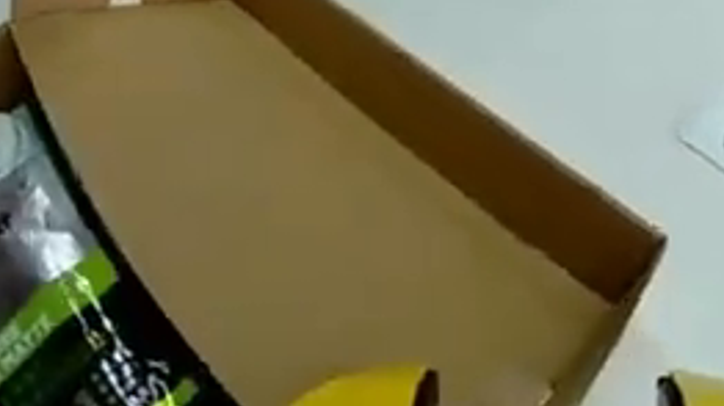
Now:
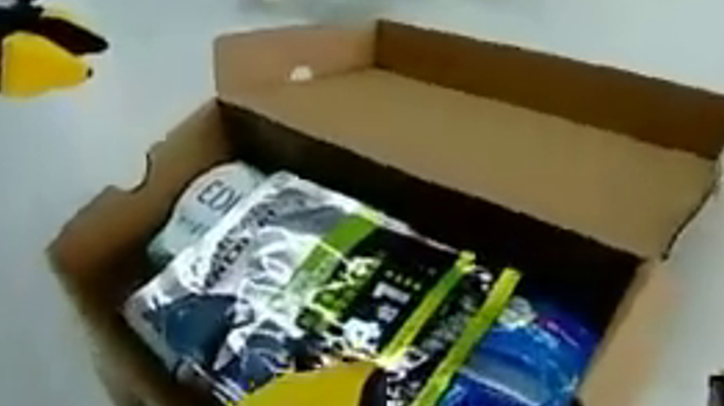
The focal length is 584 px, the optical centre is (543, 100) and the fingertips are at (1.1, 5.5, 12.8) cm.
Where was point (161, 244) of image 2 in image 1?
out of view
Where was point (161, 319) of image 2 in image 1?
out of view
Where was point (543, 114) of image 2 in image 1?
[402, 147]
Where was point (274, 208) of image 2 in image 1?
[10, 218]
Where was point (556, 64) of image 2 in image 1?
[437, 92]
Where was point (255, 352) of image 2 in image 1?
out of view
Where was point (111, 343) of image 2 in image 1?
out of view
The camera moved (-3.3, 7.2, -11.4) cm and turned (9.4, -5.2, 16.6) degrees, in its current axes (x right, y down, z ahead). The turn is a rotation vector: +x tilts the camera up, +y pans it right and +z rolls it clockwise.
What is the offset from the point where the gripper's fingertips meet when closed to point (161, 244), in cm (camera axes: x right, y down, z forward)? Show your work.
Same point in image 1: out of view, so can't triangulate
Depth by eye ≈ 27.0 cm
Right of the camera ≈ -21.5 cm
Down from the camera ≈ 8.1 cm
From the fingertips = (right, down, depth) − fingertips = (-21.5, 8.1, 27.0) − (1.1, 5.5, 12.8) = (-22.6, 2.6, 14.2) cm
Is that point where the fingertips would close? no
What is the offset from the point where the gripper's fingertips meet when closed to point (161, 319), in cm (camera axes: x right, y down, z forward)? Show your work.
Same point in image 1: out of view, so can't triangulate
Depth by eye ≈ 21.0 cm
Right of the camera ≈ -17.4 cm
Down from the camera ≈ 9.9 cm
From the fingertips = (right, down, depth) − fingertips = (-17.4, 9.9, 21.0) − (1.1, 5.5, 12.8) = (-18.5, 4.4, 8.2) cm
Is that point where the fingertips would close? no
